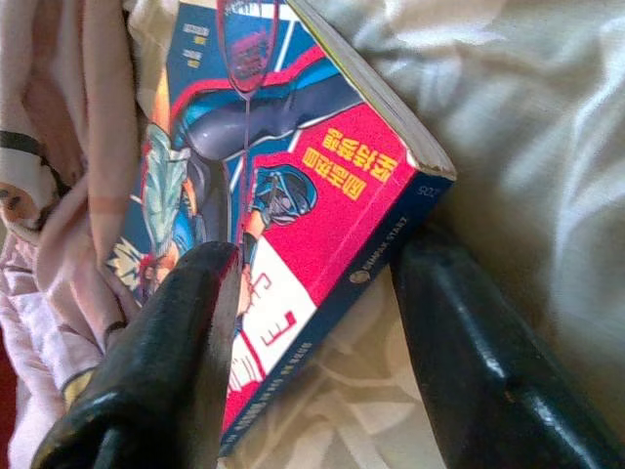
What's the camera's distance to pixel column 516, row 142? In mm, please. I'd estimate 81 mm.
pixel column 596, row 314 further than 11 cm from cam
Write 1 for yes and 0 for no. 0
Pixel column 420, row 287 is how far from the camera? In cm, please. It's 8.1 cm away.
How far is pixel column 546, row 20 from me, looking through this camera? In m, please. Maybe 0.075 m.
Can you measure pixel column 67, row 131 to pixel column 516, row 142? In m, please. Looks like 0.257 m.
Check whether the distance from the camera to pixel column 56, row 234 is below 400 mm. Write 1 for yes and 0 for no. 1
